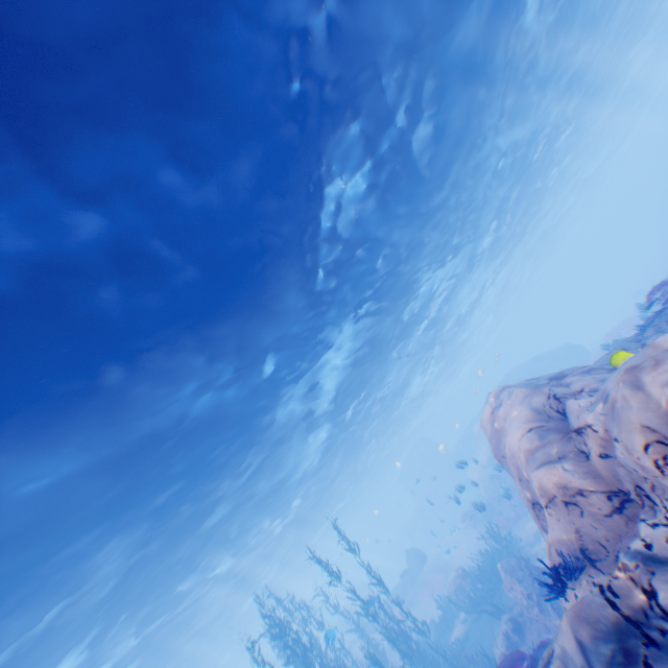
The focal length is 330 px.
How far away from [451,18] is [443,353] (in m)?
30.8

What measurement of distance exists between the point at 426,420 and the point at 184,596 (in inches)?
1788

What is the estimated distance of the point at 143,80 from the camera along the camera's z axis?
19.1ft

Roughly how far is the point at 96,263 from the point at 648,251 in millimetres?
92655

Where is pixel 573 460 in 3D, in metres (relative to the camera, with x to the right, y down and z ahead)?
(3.87, 2.05, 5.39)

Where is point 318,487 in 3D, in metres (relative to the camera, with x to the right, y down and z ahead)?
(-1.35, 13.68, 29.69)

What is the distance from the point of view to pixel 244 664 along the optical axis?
190ft

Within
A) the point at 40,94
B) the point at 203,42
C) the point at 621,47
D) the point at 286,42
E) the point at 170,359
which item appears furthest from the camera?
the point at 621,47

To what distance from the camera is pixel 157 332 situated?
879 cm

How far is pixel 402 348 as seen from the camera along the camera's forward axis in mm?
25250

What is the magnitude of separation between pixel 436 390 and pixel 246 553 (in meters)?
33.2

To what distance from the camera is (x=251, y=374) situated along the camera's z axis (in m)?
12.9

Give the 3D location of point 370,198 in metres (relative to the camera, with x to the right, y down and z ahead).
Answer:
(1.33, -5.00, 12.35)

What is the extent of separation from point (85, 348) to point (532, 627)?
1676cm

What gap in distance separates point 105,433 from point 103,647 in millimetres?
15056

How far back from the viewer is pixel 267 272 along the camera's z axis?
10570 millimetres

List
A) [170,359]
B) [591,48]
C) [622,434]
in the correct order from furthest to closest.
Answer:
[591,48], [170,359], [622,434]

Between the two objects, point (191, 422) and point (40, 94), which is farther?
point (191, 422)

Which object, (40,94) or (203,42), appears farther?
(203,42)

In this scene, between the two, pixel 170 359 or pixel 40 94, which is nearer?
pixel 40 94

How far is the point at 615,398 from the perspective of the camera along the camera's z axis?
4.35m

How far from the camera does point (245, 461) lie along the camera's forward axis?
16.6m

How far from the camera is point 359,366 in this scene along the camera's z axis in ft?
68.5
